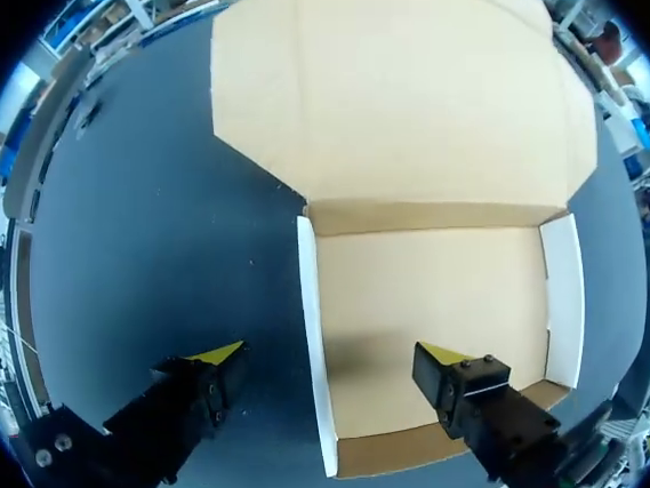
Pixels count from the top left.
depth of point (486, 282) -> 5.6 inches or so.
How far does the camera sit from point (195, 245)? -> That's 6.0 inches.
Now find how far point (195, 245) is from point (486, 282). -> That's roughly 8.1 inches.
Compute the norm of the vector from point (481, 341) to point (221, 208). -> ~8.2 inches
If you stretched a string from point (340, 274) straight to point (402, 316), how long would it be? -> ~1.8 inches
